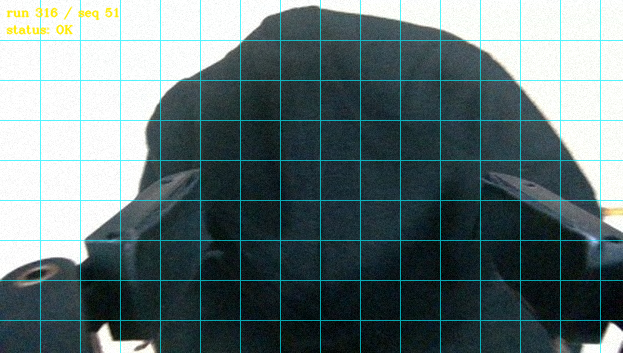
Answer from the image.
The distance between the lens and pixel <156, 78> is 9.0 in.
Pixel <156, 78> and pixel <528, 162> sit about 9.2 in from each other.
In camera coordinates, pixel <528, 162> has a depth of 5.2 in.
